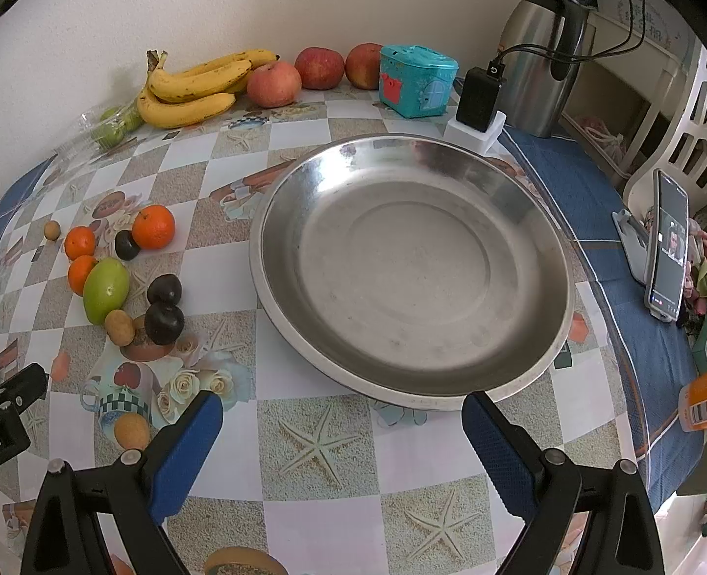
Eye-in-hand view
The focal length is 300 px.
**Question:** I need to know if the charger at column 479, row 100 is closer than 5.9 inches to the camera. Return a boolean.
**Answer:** false

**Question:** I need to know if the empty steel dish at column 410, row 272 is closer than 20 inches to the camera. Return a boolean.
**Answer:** true

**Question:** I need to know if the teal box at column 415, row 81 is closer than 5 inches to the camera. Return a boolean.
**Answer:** false

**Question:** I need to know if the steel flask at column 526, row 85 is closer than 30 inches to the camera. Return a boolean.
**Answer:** true

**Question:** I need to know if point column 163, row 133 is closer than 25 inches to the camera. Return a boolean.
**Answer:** true

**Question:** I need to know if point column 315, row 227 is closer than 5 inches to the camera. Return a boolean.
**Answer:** false

